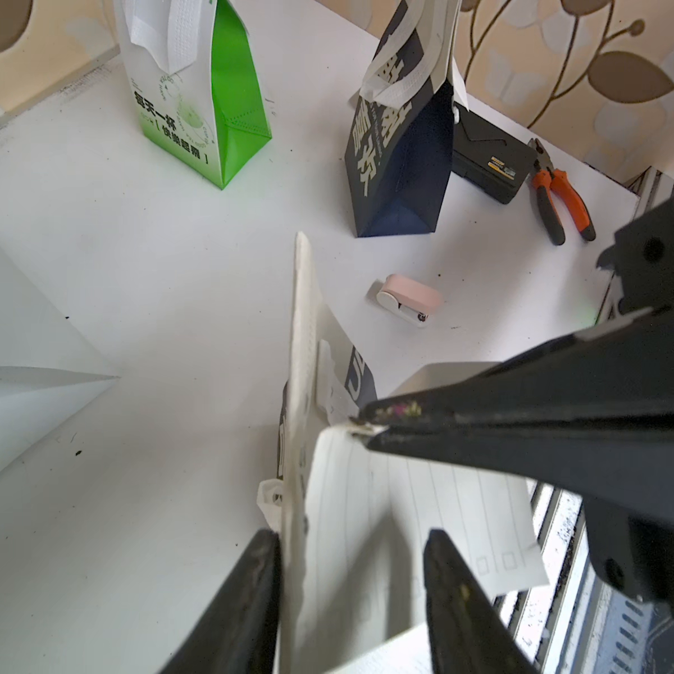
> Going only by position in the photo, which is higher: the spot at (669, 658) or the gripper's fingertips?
the gripper's fingertips
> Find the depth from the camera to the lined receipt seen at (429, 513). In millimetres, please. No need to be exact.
about 123 millimeters
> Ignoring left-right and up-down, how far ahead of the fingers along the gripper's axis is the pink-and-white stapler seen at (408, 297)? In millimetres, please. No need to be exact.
about 299 millimeters
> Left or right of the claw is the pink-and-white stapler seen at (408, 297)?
right
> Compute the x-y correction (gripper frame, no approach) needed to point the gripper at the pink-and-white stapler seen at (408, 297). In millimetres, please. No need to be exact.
right by 57 millimeters and down by 54 millimeters
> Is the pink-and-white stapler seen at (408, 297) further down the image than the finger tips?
no
